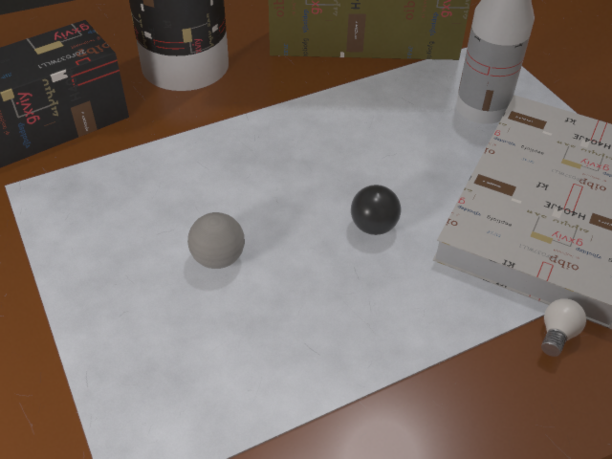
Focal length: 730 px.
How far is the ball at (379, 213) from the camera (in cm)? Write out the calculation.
Real size ~ 3.9 cm
Endpoints: (358, 192), (393, 227)
Apparent size = sqrt((393 - 358)**2 + (227 - 192)**2) = 49 px
Depth = focal length * real size / apparent size = 730 * 3.9 / 49 = 58.1 cm
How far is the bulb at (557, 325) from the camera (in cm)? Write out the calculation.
Real size ~ 3.8 cm
Endpoints: (542, 342), (578, 304)
Apparent size = sqrt((578 - 542)**2 + (342 - 304)**2) = 52 px
Depth = focal length * real size / apparent size = 730 * 3.8 / 52 = 53.3 cm
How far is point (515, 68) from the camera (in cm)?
64.6
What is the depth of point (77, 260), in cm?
56.9
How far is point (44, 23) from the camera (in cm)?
79.4
